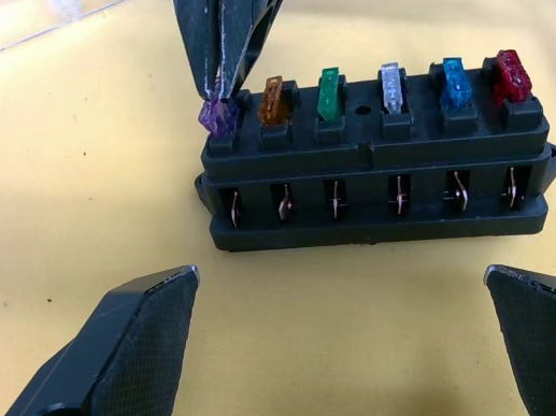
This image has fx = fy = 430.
With only rightward moves allowed in the camera's view, which of the purple fuse seen at (x=217, y=115) or the green fuse seen at (x=329, y=99) should be moved to close the gap between them?
the purple fuse
Would the fuse box seen at (x=396, y=156) overhang the gripper less than the purple fuse seen at (x=217, y=115) does?
no
If both sat the same distance from one lamp, which of the purple fuse seen at (x=217, y=115) or the fuse box seen at (x=396, y=156) would cast the smaller shadow?
the purple fuse
If your gaze crosses the photo side to side and lands on the purple fuse seen at (x=217, y=115) earlier than the green fuse seen at (x=329, y=99), which edge is it heading toward, left or right?
right
